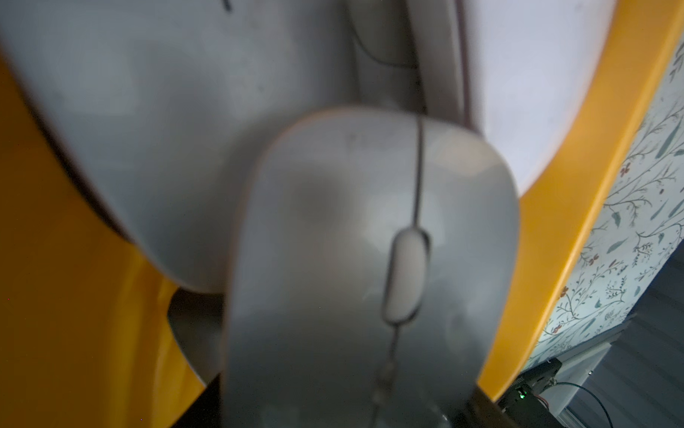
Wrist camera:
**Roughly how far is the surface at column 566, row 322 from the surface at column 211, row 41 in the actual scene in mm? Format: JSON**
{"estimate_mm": 445}

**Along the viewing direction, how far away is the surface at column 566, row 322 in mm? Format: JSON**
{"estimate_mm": 324}

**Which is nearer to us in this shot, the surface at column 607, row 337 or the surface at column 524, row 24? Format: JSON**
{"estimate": "surface at column 524, row 24"}

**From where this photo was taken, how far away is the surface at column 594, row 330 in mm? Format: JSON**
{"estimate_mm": 386}

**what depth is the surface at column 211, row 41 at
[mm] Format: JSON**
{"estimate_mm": 42}

